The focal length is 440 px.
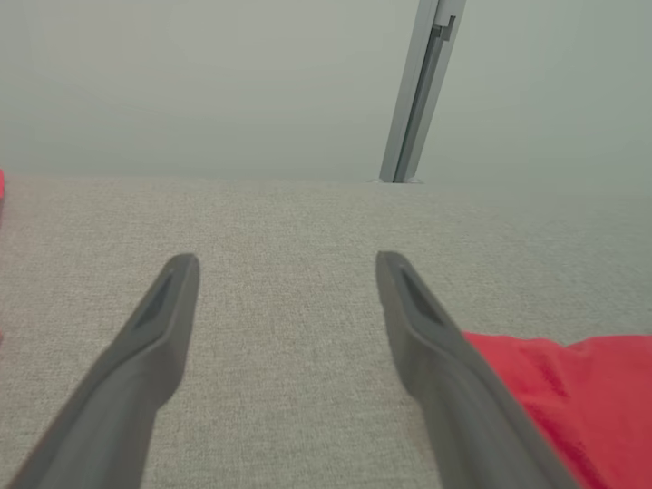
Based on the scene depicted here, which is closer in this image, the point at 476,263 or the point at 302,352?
the point at 302,352

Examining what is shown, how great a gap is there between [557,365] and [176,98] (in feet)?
1.858

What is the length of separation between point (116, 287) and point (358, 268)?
15.1cm

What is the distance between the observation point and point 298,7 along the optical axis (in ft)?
1.906

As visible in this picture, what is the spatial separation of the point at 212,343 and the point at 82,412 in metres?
0.168

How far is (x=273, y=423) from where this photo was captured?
19.4cm

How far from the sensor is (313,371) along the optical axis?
22.0 centimetres

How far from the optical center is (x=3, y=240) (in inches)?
10.86

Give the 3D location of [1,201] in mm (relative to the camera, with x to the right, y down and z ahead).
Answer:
(-248, -32, 320)

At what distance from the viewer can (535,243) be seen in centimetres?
36.5

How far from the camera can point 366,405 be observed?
0.209 metres

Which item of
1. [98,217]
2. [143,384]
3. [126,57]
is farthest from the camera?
[126,57]

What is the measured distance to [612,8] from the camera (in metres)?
0.688

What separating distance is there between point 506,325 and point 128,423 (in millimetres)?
246

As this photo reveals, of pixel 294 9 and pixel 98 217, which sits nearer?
pixel 98 217

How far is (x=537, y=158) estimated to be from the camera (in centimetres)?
81.8

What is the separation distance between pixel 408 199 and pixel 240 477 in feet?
0.978

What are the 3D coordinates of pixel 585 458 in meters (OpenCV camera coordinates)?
(0.098, 0.081, 0.173)

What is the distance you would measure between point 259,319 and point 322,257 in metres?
0.077

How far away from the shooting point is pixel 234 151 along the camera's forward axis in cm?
66.9

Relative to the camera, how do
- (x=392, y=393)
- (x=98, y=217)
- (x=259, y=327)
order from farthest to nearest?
(x=98, y=217) → (x=259, y=327) → (x=392, y=393)

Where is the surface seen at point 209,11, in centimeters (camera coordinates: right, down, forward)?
(-15.0, -30.1, 55.5)

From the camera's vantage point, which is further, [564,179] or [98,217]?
[564,179]
